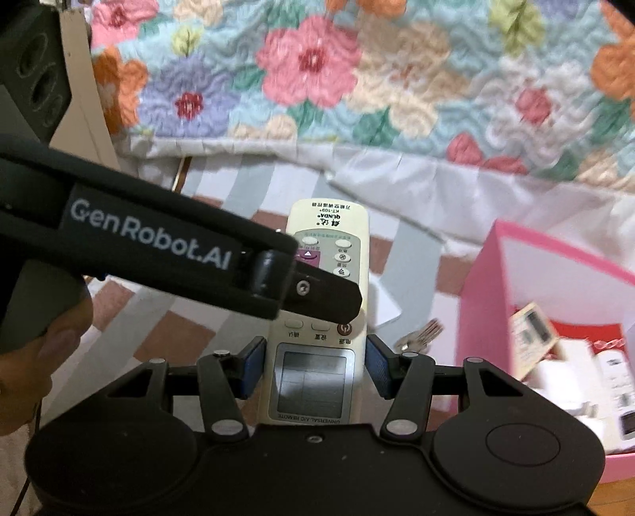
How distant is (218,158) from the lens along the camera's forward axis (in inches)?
17.96

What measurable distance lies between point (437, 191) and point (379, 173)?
0.082 meters

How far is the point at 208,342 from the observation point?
0.964ft

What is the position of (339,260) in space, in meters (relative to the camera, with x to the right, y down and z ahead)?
(0.013, -0.007, 0.150)

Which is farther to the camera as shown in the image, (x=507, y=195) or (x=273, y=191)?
(x=273, y=191)

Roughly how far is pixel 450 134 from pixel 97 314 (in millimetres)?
511

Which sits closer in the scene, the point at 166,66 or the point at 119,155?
the point at 166,66

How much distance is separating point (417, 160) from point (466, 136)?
2.93 inches

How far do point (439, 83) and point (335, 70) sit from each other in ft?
0.484

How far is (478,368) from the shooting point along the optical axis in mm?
79

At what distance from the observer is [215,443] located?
2.03 inches

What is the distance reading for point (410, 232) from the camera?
0.389 meters

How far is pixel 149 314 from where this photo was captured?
0.321 metres

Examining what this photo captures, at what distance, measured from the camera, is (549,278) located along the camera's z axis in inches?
9.53

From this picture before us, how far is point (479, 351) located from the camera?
0.196 meters

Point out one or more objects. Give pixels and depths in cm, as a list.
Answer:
- cream remote control [316,338]: 13.5 cm

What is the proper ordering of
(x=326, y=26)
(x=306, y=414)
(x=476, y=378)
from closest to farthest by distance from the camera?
(x=476, y=378)
(x=306, y=414)
(x=326, y=26)

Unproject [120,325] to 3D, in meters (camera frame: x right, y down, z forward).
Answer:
(-0.243, 0.063, 0.310)
